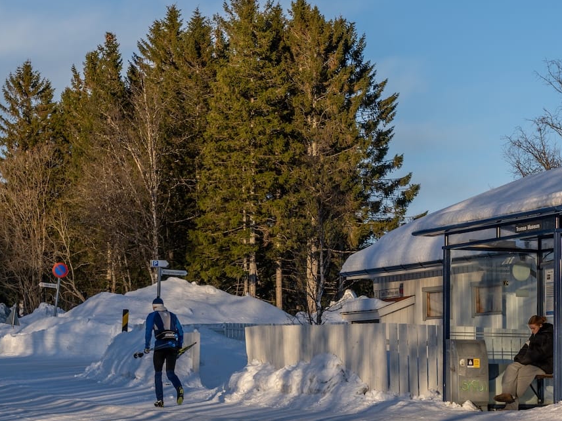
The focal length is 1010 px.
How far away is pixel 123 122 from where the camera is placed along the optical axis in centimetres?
5970

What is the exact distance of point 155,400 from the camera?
53.9 ft

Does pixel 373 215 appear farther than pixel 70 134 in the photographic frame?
No

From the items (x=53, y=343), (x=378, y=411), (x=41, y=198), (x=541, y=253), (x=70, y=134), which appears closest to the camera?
(x=378, y=411)

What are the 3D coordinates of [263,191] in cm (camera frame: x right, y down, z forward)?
(-86, -93, 5066)

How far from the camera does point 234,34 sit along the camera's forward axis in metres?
54.7

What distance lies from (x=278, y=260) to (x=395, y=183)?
743cm

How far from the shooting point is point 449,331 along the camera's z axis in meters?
14.6

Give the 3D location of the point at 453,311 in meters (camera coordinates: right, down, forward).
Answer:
(3.29, 1.91, 19.08)

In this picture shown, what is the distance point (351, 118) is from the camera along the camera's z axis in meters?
50.5

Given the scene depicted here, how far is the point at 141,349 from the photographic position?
21.2m

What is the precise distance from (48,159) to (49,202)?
3529 millimetres

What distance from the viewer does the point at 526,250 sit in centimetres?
1636

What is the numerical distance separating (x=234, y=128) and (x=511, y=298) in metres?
35.6

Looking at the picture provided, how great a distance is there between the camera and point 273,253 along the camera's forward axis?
5069cm

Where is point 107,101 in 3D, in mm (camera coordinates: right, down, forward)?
(-11455, -7211, 67832)

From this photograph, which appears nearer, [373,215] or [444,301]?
[444,301]

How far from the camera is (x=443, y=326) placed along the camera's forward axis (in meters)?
14.4

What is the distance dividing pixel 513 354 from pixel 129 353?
858 cm

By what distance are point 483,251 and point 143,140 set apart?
132ft

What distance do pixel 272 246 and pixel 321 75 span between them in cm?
910

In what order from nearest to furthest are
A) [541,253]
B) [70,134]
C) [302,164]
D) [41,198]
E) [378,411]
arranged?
1. [378,411]
2. [541,253]
3. [302,164]
4. [41,198]
5. [70,134]

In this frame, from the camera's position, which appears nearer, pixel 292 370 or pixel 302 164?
pixel 292 370
